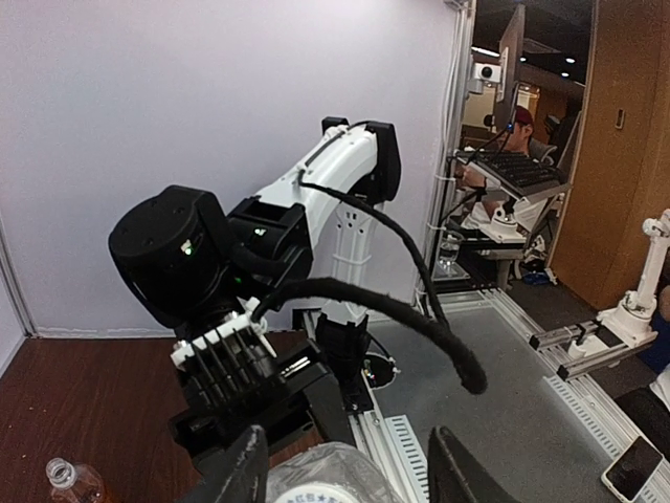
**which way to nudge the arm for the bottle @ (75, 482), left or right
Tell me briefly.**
From what I can see, left.

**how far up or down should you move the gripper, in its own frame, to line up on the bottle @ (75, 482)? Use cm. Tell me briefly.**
A correction of 21.1 cm down.

